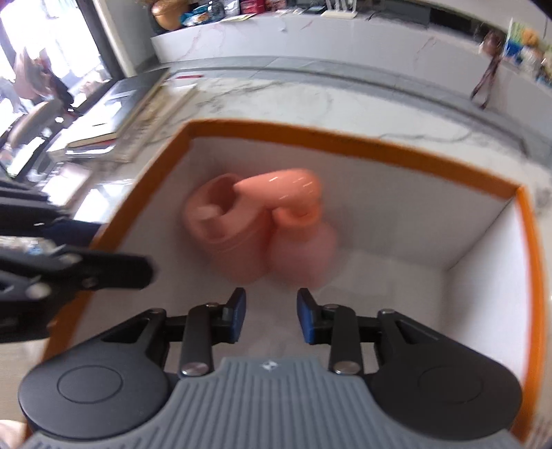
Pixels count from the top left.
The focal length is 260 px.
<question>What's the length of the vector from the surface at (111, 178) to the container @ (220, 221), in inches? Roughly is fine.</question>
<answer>The distance is about 11 in.</answer>
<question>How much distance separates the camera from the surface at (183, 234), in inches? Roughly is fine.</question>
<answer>7 in.</answer>
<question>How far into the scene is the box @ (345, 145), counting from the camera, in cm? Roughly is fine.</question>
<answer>Somewhere near 13 cm.</answer>
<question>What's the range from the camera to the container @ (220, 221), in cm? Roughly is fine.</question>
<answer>Depth: 15 cm.</answer>
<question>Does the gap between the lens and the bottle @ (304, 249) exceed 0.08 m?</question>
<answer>Yes.</answer>
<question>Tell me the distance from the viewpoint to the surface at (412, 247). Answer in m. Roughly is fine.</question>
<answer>The camera is 0.17 m from the surface at (412, 247).</answer>
